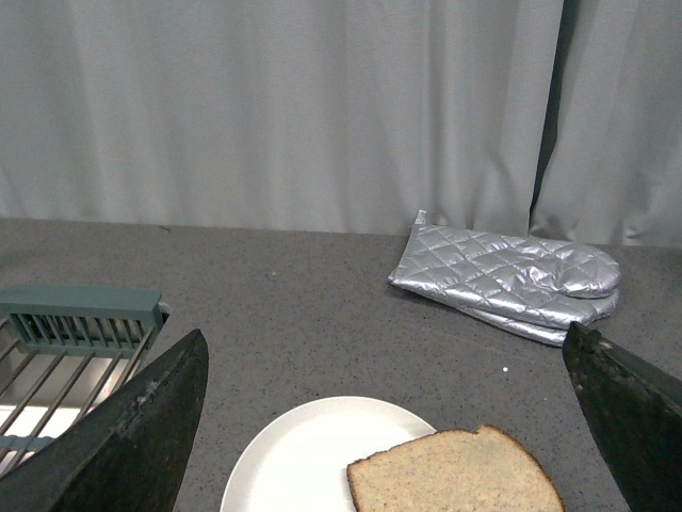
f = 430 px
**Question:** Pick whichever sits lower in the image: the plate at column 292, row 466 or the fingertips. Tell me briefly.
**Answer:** The plate at column 292, row 466 is lower in the image.

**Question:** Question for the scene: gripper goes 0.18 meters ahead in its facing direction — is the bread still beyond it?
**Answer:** no

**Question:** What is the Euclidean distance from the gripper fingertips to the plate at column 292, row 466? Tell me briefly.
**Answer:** About 0.289 meters from the plate.

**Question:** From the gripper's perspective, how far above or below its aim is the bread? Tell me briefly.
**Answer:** The bread is 0.229 meters down.

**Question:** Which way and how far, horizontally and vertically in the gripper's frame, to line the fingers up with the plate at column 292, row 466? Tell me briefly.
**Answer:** Move 0.049 meters left and 0.250 meters down.

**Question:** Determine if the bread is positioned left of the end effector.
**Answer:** no

